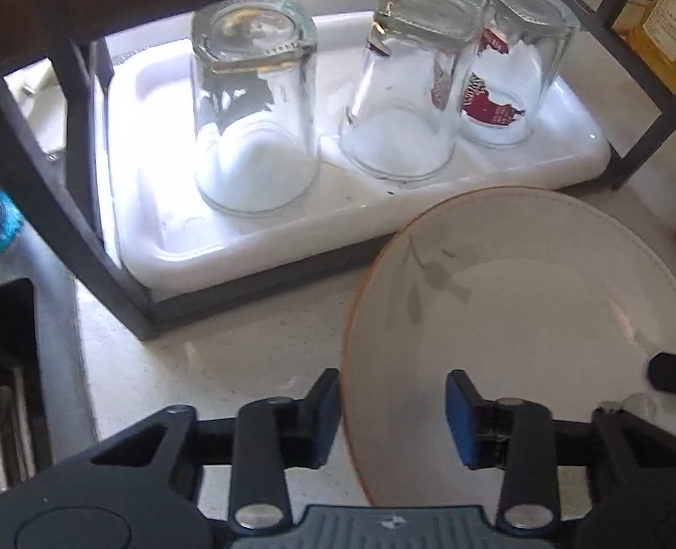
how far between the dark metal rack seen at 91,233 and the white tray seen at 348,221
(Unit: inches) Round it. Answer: They're about 4 in apart.
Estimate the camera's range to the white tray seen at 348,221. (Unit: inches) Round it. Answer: Roughly 8 in.
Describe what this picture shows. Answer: A dark gripper reaches over a pale countertop with a round, brown-rimmed plate, beside a dark rack holding three upside-down glasses on a white tray.
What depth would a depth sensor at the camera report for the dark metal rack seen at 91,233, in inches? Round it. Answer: 5 in or so.
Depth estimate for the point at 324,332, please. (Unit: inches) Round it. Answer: Around 8 in.
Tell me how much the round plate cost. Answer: The photo doesn't show what the plate cost, so I can't tell.
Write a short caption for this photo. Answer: A gripper hovers near a plate and a rack of upturned glasses.
